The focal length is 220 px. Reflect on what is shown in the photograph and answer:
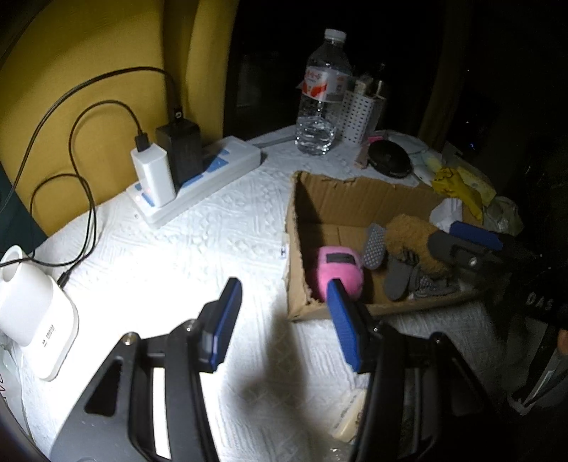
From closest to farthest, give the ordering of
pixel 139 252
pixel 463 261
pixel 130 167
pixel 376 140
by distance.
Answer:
pixel 463 261
pixel 139 252
pixel 130 167
pixel 376 140

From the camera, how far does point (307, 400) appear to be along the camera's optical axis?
0.13 m

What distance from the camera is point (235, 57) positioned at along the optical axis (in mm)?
269

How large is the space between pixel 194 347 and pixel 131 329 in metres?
0.13

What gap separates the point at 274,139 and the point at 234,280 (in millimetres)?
328

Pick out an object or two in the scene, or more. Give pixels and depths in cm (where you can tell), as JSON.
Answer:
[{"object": "torn cardboard box", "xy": [355, 192], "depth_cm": 21.7}, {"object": "pink soft toy", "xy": [336, 267], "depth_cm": 17.0}, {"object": "brown fuzzy plush", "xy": [408, 235], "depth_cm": 14.9}, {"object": "water bottle", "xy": [320, 96]}]

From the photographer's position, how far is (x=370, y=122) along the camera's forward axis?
1.265ft

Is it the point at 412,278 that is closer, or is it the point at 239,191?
the point at 412,278

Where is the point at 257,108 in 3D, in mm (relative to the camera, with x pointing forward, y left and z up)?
(484, 63, 301)

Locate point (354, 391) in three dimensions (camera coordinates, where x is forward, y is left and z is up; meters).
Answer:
(0.137, -0.060, -0.135)

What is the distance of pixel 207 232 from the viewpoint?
22.4cm

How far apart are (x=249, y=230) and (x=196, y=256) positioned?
2.51 inches

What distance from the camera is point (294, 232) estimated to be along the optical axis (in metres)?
0.15

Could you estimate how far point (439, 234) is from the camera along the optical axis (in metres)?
0.12

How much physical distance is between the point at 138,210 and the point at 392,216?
0.30m

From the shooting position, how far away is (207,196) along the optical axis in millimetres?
257

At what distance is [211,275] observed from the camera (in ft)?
0.63

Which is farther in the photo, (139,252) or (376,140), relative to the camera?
(376,140)
